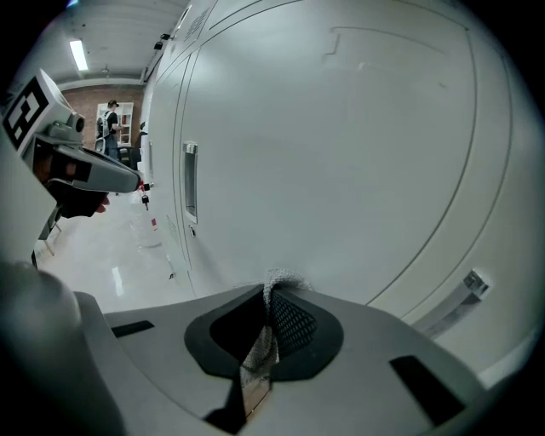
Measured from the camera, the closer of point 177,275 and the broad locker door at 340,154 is the broad locker door at 340,154.
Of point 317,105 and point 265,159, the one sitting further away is point 265,159.
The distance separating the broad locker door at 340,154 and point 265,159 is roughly 5 centimetres.
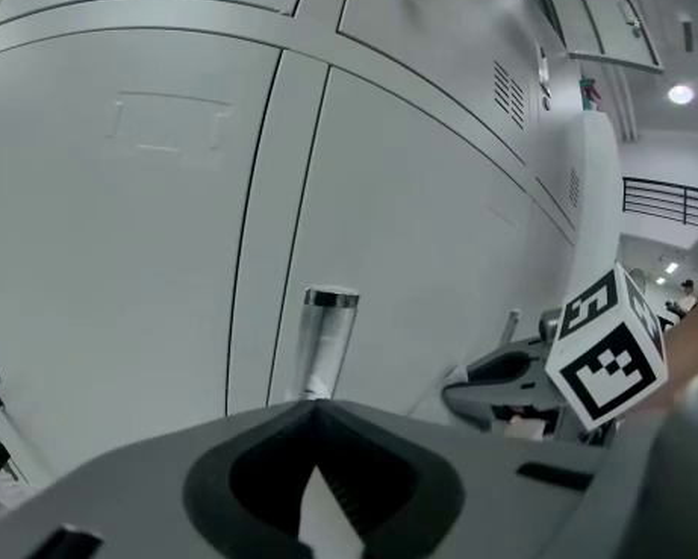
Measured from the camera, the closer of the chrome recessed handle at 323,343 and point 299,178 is point 299,178.
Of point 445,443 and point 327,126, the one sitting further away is point 327,126.
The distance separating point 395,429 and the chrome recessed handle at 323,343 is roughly 9 centimetres.
